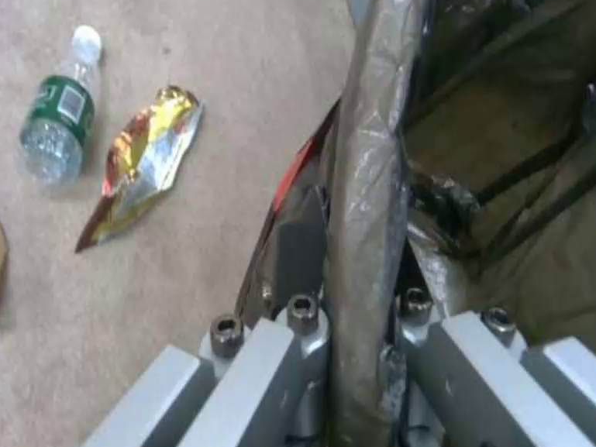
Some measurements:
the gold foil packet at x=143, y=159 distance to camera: 42 cm.
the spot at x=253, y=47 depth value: 59 cm.
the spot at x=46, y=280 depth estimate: 37 cm.
